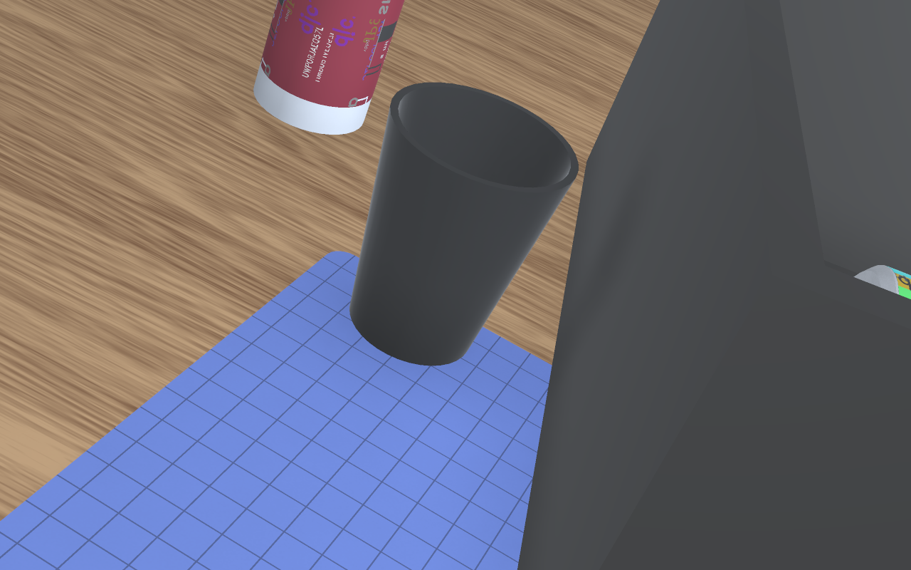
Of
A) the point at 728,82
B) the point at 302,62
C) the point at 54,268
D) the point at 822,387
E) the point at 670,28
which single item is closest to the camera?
the point at 822,387

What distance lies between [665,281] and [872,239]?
1.101 ft

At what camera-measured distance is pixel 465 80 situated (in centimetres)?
69.3

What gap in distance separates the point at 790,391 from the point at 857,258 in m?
0.413

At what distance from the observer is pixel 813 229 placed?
0.274 metres

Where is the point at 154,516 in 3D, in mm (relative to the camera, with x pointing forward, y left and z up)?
(373, 89, -68)

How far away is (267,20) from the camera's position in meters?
0.671

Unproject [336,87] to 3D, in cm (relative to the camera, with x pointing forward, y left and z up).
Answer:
(57.9, 5.4, 9.1)

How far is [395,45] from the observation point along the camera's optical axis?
70.0 cm

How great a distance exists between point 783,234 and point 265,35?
441 mm

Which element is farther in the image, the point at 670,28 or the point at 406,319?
the point at 670,28

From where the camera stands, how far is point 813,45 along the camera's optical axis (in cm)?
59.8

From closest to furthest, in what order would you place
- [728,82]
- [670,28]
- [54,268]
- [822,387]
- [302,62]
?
[822,387] < [728,82] < [54,268] < [670,28] < [302,62]

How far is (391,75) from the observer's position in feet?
2.193

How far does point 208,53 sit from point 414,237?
0.758ft

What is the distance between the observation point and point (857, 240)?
2.119 ft

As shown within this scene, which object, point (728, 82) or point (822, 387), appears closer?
point (822, 387)

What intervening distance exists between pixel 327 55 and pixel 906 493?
0.366 m

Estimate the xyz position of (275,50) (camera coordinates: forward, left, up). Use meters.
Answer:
(0.580, 0.083, 0.108)

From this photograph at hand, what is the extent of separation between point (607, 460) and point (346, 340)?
16.1cm

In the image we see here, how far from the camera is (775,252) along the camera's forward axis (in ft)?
0.849

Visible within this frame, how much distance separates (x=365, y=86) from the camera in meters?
0.589

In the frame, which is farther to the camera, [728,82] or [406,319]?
[406,319]
